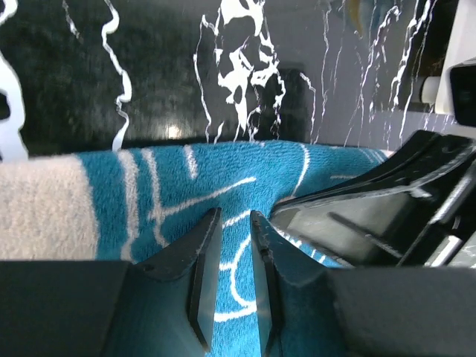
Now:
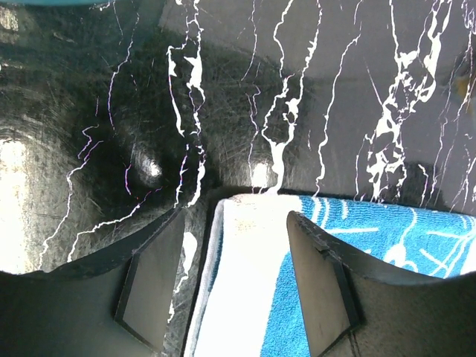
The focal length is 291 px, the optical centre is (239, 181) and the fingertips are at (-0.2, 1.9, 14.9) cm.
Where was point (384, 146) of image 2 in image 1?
[241, 40]
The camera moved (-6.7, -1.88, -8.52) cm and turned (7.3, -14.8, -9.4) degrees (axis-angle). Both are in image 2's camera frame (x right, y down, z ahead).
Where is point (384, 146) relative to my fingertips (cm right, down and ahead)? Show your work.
Match in image 1: (241, 40)
Lens distortion: small
With the camera's turn undone = (241, 40) rotated by (-7.3, 14.8, 9.4) degrees = (336, 87)
Shift in y = 87 - 146 = -59 px
Pixels from centre = 87 - 181 = -94 px
Depth = (focal length * move down - pixels from centre * move ahead) / shift = (291 * (-1.88) - (-94) * (-8.52)) / (-59) = (-547.08 - 800.88) / (-59) = -1347.96 / (-59) = 22.8 cm
Right of the camera = (x - centre x) * depth / focal length = (384 - 239) * 22.8 / 291 = 11.4 cm
Down from the camera = (y - centre y) * depth / focal length = (146 - 181) * 22.8 / 291 = -2.7 cm
From the fingertips = (right, down, depth) - fingertips = (11.4, -2.7, 22.8) - (-0.2, 1.9, 14.9) = (11.6, -4.6, 7.9) cm
Between the fingers? no
